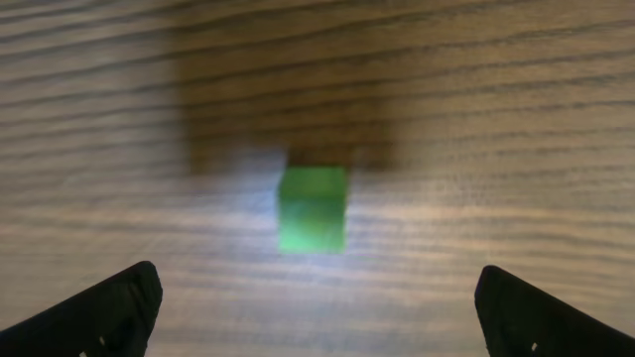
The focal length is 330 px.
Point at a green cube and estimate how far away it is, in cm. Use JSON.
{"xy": [313, 209], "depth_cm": 12.2}
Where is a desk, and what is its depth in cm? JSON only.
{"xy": [516, 90], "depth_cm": 13.3}
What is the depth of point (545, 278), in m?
0.163
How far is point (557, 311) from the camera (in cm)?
6.7
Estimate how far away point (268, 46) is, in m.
0.130
